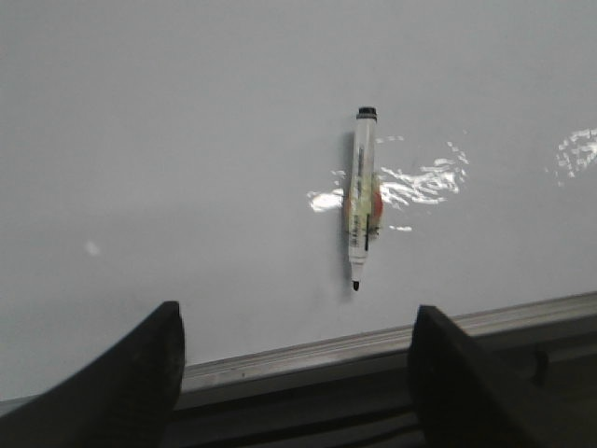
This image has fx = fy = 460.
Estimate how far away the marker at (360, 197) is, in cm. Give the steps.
Actual size ≈ 13.3 cm
Edges: (357, 289), (364, 108)
Apparent size = sqrt((364 - 357)^2 + (289 - 108)^2) = 181 px
Distance = focal length * actual size / apparent size = 460 * 13.3 / 181 = 33.8 cm
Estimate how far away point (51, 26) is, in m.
0.349
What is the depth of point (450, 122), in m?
0.360
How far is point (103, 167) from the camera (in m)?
0.348
